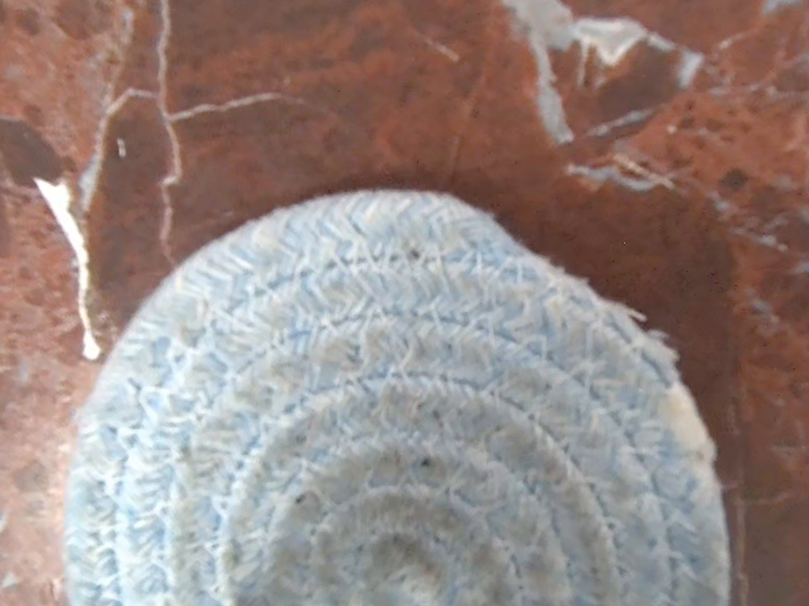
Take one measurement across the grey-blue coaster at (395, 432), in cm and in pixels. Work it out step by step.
Real size ≈ 10.3 cm
Opposite edges: (65, 512), (724, 512)
Size in the image = 724 − 65 = 659 px
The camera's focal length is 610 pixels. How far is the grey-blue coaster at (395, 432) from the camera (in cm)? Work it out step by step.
Depth = focal length × real size / size in the image = 610 × 10.3 / 659 = 9.5 cm
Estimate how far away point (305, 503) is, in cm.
9.4
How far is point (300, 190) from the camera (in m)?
0.092
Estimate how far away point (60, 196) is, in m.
0.094
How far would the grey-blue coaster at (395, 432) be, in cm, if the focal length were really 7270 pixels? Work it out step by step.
Depth = focal length × real size / size in the image = 7270 × 10.3 / 659 = 113.6 cm
